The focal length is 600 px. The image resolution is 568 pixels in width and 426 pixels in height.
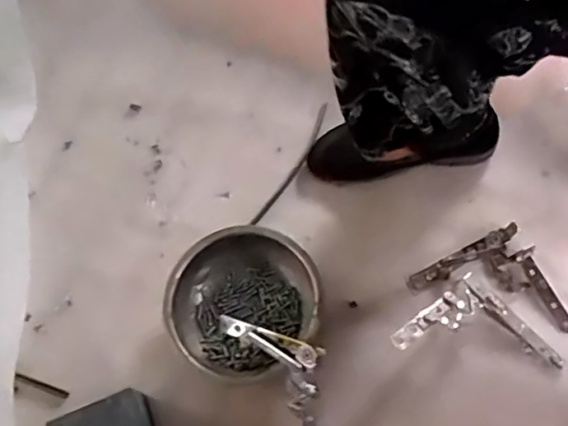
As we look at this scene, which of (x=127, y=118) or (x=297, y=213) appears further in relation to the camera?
(x=127, y=118)

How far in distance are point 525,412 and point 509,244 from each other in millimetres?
203

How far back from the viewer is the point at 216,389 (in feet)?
2.19

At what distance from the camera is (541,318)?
71.2cm

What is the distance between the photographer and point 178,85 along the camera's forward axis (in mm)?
939

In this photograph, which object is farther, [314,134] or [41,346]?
[314,134]

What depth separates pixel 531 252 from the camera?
29.07 inches

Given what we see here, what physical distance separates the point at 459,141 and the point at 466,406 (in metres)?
0.32

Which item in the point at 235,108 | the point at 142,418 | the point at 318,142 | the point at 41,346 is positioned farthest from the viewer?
the point at 235,108

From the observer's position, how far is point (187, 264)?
2.354 ft

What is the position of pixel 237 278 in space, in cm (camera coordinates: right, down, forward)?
(-5.9, 8.3, 75.5)

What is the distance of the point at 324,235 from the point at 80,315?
12.96 inches

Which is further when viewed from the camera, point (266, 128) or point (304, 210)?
point (266, 128)

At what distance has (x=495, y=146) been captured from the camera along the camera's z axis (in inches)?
31.83

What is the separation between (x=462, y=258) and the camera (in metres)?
0.75

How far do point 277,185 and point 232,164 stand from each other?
76mm

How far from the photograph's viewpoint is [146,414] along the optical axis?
66.4 centimetres

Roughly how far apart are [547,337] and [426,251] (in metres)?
0.17

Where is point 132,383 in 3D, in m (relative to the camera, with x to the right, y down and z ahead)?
(-0.178, 0.200, 0.700)

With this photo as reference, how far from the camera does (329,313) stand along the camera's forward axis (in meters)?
0.72

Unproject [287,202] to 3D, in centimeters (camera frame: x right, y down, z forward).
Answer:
(0.5, -1.4, 80.5)

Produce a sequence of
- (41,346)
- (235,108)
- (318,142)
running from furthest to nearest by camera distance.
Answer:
1. (235,108)
2. (318,142)
3. (41,346)

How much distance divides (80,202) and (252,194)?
0.24 metres
